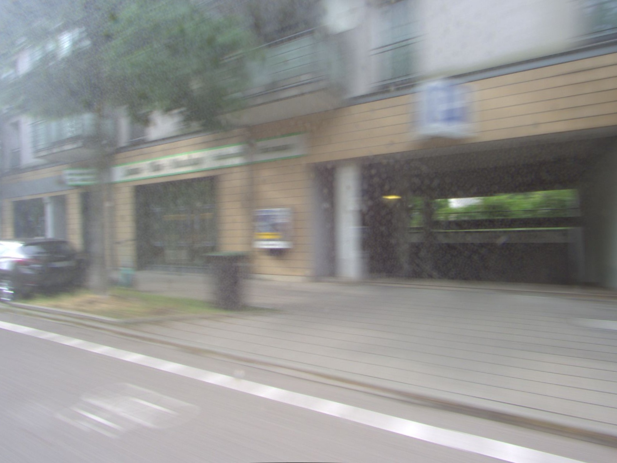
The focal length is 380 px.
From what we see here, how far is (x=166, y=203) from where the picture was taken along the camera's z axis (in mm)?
13228

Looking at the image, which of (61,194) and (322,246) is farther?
(61,194)

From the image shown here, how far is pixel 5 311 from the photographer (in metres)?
7.59

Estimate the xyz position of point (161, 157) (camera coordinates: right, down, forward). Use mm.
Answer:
(-4939, -2380, 12580)

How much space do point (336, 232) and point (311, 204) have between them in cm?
171

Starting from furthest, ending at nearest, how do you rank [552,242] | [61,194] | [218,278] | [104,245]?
[552,242], [61,194], [104,245], [218,278]

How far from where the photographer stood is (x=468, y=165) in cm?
1253

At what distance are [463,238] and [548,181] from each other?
6.09 metres

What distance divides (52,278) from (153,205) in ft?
17.2

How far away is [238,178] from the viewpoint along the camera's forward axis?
10.9 metres

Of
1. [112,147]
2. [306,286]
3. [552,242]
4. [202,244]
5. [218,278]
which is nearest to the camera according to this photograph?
[218,278]

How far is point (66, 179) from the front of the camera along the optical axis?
14.1m

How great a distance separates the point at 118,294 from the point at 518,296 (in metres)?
8.25

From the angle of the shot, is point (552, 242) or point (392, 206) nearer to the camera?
point (392, 206)

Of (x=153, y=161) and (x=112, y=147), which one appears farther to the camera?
(x=112, y=147)

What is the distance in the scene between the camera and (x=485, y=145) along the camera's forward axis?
8.06 metres

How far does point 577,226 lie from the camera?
14399mm

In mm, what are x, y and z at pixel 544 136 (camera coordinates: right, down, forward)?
(4464, -1738, 7373)

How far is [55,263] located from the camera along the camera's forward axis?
872cm

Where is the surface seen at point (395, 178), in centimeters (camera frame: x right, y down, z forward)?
(372, -221, 1648)

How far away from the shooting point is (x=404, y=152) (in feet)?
28.1

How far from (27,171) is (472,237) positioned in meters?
22.1

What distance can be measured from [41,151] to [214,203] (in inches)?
312
